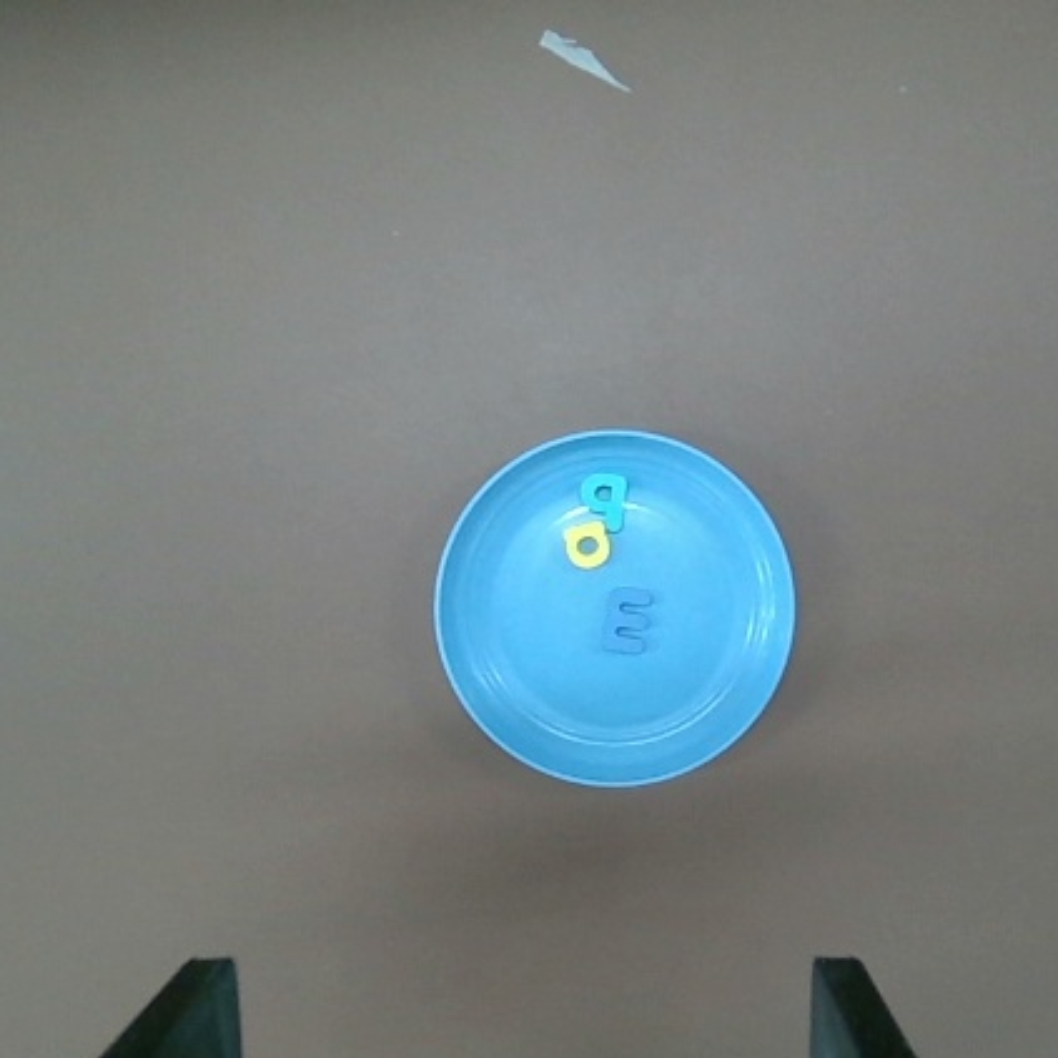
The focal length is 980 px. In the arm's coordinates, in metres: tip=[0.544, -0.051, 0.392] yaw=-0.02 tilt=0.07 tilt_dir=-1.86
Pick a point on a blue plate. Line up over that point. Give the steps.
Blue plate: at (612, 653)
Spot straight below the gripper: (584, 614)
Offset right in the image ≈ 0.015 m
Offset up in the image ≈ -0.022 m
Image right, in the arm's axes = (cos(yaw), sin(yaw)) = (cos(-0.02), sin(-0.02)) = (1.000, -0.020)
Image up, in the arm's axes = (-sin(yaw), cos(yaw)) = (0.020, 1.000)
Move = offset right · image right + offset up · image up = 0.015 · (1.000, -0.020) + (-0.022) · (0.020, 1.000) = (0.015, -0.022) m
Goal = tip + move = (0.544, -0.051) + (0.015, -0.022) = (0.559, -0.073) m
Distance to move = √(0.015² + (-0.022)²) = 0.027 m
Lined up before the move (within 0.02 m)? 0.027 ≥ 0.02, so no
